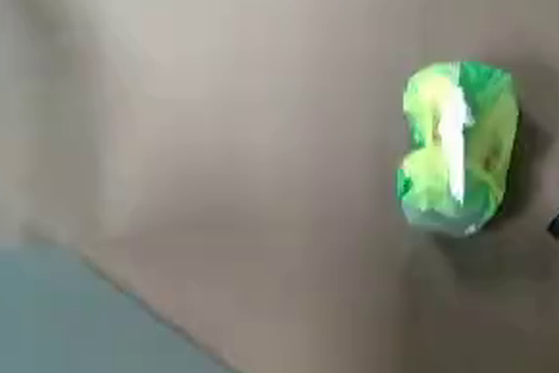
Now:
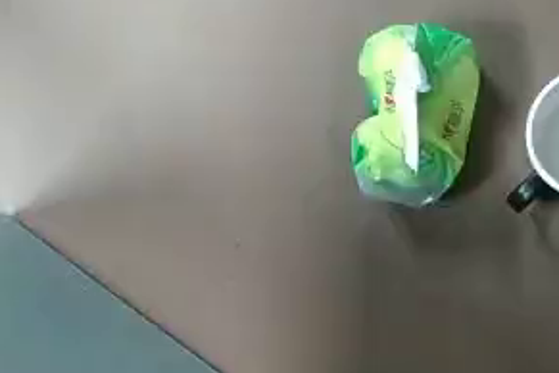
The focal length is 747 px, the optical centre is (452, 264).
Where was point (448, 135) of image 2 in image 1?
[490, 167]
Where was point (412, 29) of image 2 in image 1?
[455, 68]
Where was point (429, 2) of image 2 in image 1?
[468, 43]
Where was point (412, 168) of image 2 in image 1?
[457, 199]
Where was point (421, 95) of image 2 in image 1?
[466, 130]
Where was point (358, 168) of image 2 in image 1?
[404, 199]
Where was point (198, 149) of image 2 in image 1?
[247, 183]
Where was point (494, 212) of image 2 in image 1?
[533, 239]
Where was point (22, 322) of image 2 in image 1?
[90, 349]
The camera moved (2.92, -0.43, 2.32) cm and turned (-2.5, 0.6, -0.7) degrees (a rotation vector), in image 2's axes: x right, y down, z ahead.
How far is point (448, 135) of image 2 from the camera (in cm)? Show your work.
In image 1: (490, 167)
Lens distortion: small
Without the rotation = (490, 167) rotated by (2.5, -0.6, 0.7) degrees = (484, 134)
Shift in x = 484 - 448 = 36 px
Pixels from centre = 484 - 452 = 32 px
Depth = (focal length * move right - pixels from centre * move ahead) / shift = (747 * 2.92 - 32 * 2.32) / 36 = (2181.24 - 74.24) / 36 = 2107 / 36 = 58.5 cm
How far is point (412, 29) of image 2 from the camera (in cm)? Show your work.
In image 1: (455, 68)
Lens distortion: small
Without the rotation = (455, 68) rotated by (2.5, -0.6, 0.7) degrees = (450, 33)
Shift in x = 450 - 412 = 38 px
Pixels from centre = 450 - 452 = -2 px
Depth = (focal length * move right - pixels from centre * move ahead) / shift = (747 * 2.92 - (-2) * 2.32) / 38 = (2181.24 - (-4.64)) / 38 = 2185.88 / 38 = 57.5 cm
